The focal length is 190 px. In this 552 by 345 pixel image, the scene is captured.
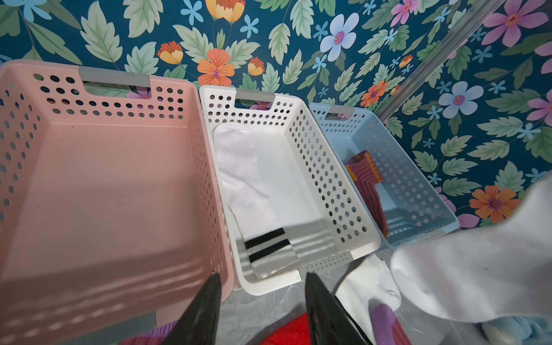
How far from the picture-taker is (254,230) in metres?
0.293

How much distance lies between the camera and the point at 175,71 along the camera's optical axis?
34.4 centimetres

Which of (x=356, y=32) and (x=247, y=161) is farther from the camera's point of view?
(x=356, y=32)

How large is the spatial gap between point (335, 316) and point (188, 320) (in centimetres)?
5.0

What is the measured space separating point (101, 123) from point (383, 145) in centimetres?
56.3

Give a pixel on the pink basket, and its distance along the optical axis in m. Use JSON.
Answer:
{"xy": [98, 99], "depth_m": 0.277}

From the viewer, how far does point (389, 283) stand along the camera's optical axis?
0.331 m

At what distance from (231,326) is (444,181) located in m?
0.699

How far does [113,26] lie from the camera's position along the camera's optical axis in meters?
0.270

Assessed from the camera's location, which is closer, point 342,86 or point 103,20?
point 103,20

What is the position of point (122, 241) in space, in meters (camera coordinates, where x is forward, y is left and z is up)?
(0.230, 0.172, -0.076)

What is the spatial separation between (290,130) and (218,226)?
0.954 feet

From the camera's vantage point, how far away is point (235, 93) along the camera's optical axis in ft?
1.116

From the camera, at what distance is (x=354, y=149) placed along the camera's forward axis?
20.38 inches

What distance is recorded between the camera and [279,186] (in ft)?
1.185

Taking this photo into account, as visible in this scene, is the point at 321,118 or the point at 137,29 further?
the point at 321,118

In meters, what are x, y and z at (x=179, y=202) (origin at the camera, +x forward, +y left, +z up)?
(0.279, 0.126, -0.039)

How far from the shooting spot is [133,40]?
29.0cm
